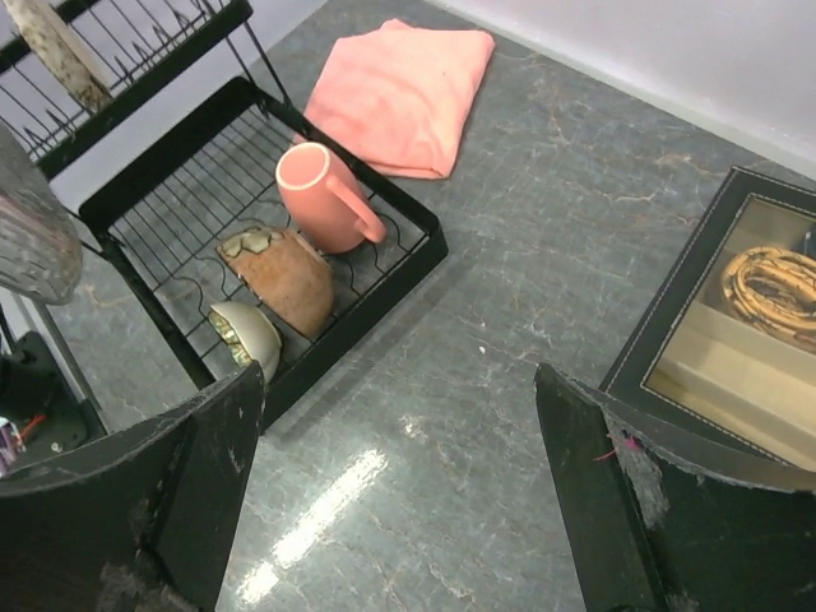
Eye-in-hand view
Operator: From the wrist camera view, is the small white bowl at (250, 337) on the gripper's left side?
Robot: yes
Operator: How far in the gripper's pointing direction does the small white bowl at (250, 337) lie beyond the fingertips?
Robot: 20.8 cm
